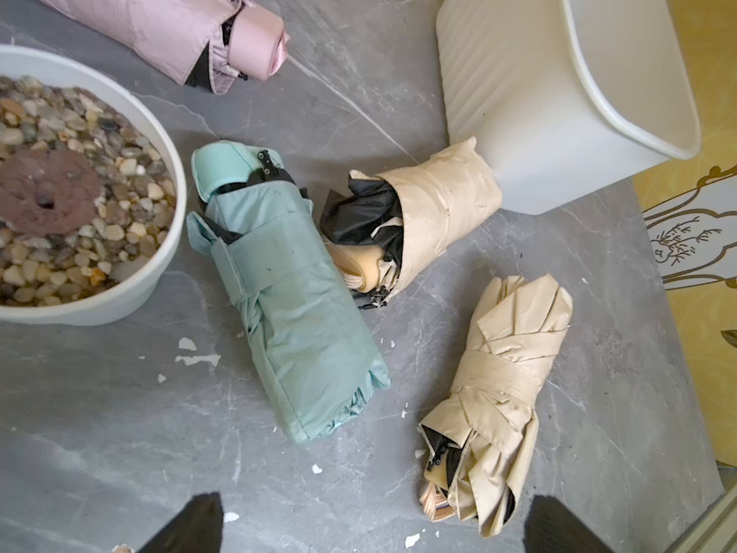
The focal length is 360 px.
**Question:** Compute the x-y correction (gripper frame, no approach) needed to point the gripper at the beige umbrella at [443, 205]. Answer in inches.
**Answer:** right by 2.0, up by 1.5

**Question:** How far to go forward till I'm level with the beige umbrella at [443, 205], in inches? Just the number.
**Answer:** 7.6

